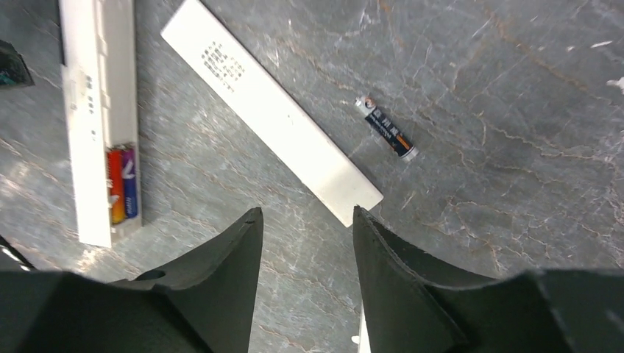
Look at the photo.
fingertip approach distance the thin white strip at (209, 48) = 3 in
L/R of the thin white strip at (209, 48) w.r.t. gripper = left
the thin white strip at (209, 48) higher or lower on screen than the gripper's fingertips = higher
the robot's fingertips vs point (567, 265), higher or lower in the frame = higher
